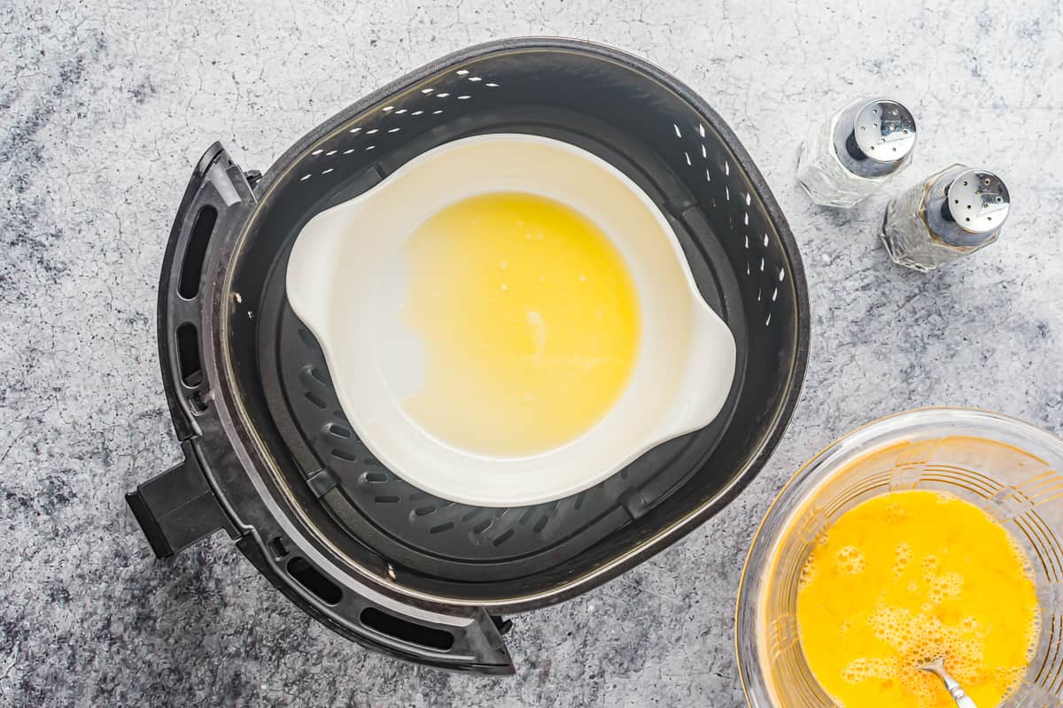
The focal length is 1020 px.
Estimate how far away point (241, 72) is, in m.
0.45
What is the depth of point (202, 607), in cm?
45.1
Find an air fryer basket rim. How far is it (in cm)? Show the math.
Position in the image: (259, 449)
Opposite edges: (216, 389), (803, 275)
Apparent size = √((803 - 216)² + (389 - 275)²) = 598 px
Actual size ≈ 22.5 cm
Distance = focal length × actual size / apparent size = 1020 × 22.5 / 598 = 38.4 cm
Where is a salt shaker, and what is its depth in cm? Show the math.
Position in the image: (945, 218)
Opposite edges: (886, 246), (1006, 187)
Apparent size = √((1006 - 886)² + (246 - 187)²) = 134 px
Actual size ≈ 5.6 cm
Distance = focal length × actual size / apparent size = 1020 × 5.6 / 134 = 42.6 cm
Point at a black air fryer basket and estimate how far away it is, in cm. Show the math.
Position in the image: (303, 426)
Opposite edges: (154, 548), (755, 171)
Apparent size = √((755 - 154)² + (548 - 171)²) = 709 px
Actual size ≈ 28.3 cm
Distance = focal length × actual size / apparent size = 1020 × 28.3 / 709 = 40.7 cm
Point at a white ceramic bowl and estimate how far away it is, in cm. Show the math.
Position in the image: (392, 354)
Opposite edges: (290, 267), (733, 373)
Apparent size = √((733 - 290)² + (373 - 267)²) = 456 px
Actual size ≈ 19.4 cm
Distance = focal length × actual size / apparent size = 1020 × 19.4 / 456 = 43.4 cm
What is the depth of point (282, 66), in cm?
45.4
